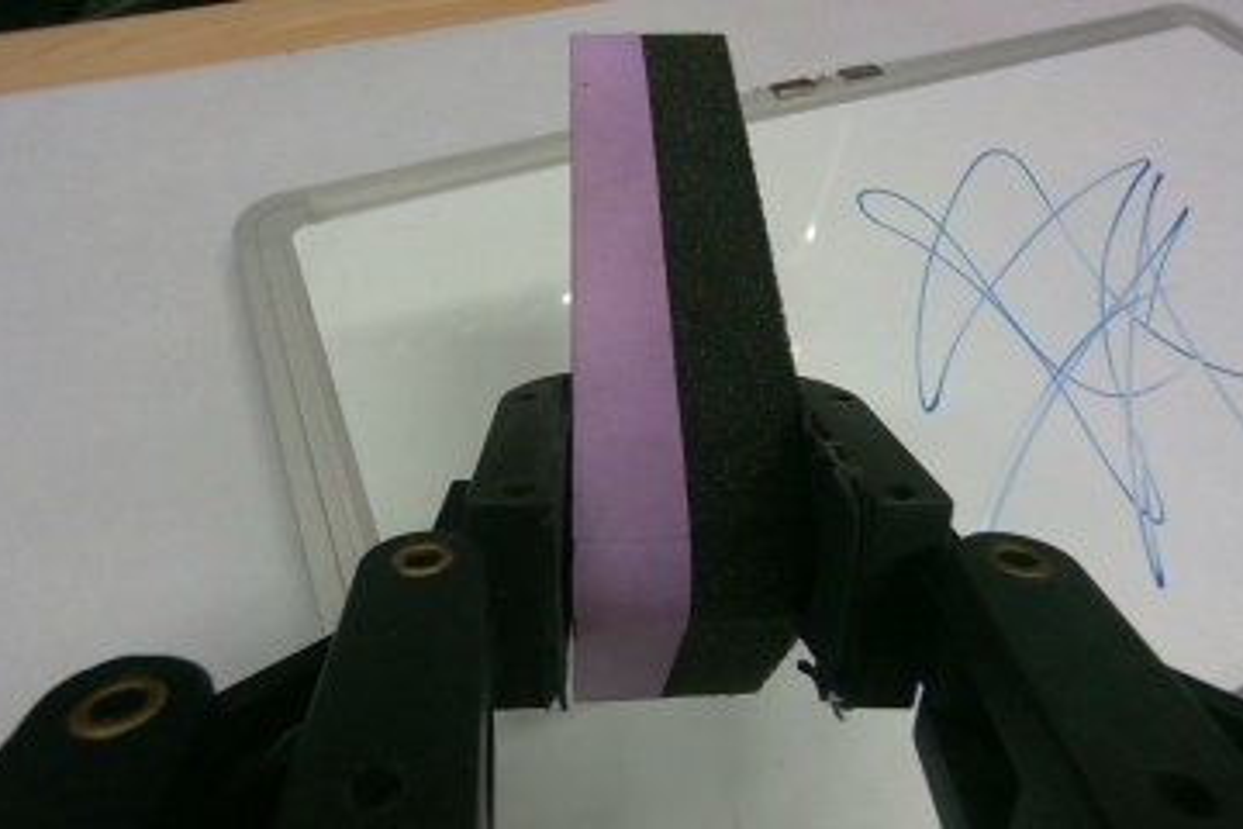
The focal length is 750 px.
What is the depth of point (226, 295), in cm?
23.6
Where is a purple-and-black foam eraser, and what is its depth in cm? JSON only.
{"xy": [692, 557], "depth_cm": 8.4}
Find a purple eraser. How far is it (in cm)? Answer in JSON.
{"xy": [633, 512], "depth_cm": 8.6}
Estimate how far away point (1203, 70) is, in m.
0.332
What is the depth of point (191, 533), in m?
0.189
